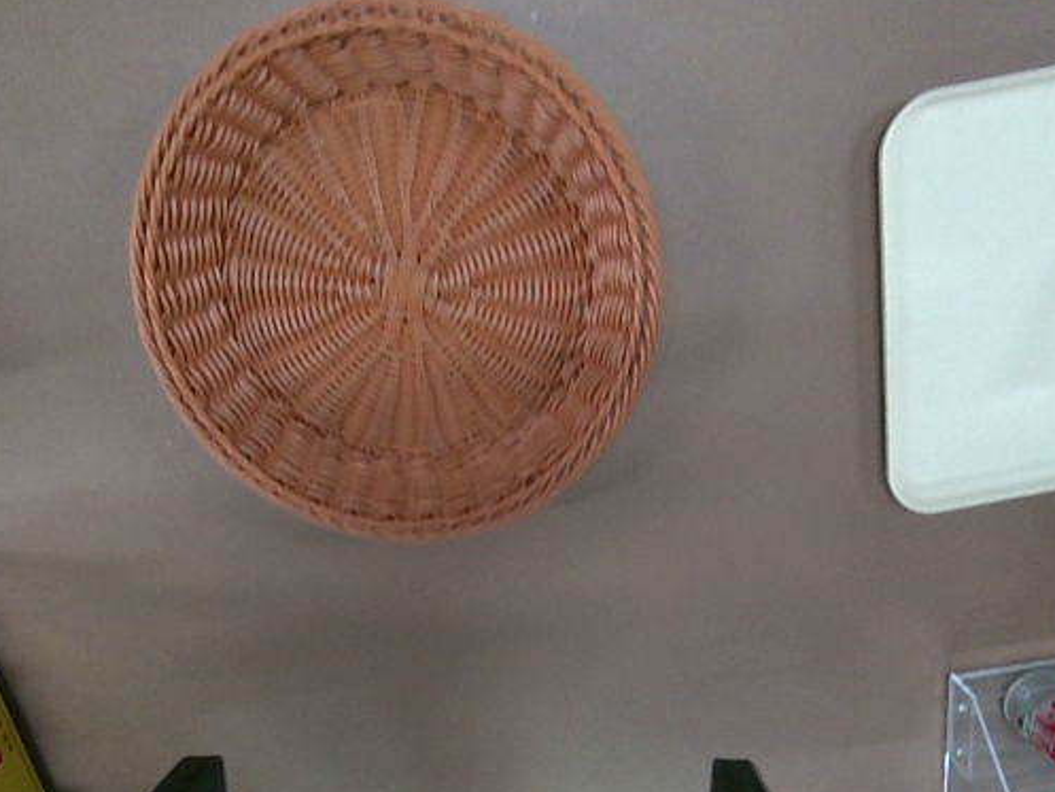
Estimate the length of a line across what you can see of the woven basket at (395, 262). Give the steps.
Actual size: about 28.6 cm
Edges: (132, 267), (659, 267)
Size in pixels = 659 - 132 = 527 px
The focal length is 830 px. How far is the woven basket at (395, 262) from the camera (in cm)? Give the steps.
Depth = focal length * actual size / size in pixels = 830 * 28.6 / 527 = 45.0 cm
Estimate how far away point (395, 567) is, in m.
0.578
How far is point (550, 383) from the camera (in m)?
0.516
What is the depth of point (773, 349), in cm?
53.2
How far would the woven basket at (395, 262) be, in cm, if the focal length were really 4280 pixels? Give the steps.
Depth = focal length * actual size / size in pixels = 4280 * 28.6 / 527 = 232.3 cm
